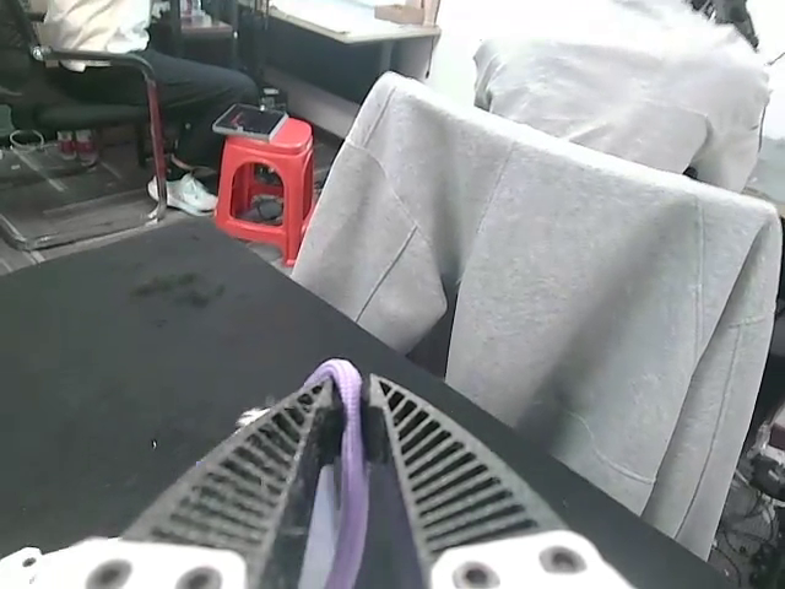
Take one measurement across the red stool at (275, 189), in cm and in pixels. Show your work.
True size ~ 31.1 cm
Edge pixels: (220, 182), (311, 194)
Apparent size = sqrt((311 - 220)**2 + (194 - 182)**2) = 92 px
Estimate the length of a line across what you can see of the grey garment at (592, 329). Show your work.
True size ~ 59.0 cm
Edge pixels: (308, 232), (758, 387)
Apparent size = sqrt((758 - 308)**2 + (387 - 232)**2) = 476 px
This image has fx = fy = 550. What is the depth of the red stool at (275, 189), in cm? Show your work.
Distance from the camera = focal length * true size / apparent size = 550 * 31.1 / 92 = 185.9 cm
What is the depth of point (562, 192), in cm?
58.8
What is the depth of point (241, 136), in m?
1.810
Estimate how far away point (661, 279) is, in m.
0.601
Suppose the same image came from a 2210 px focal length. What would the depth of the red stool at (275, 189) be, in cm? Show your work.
Distance from the camera = focal length * true size / apparent size = 2210 * 31.1 / 92 = 747.1 cm
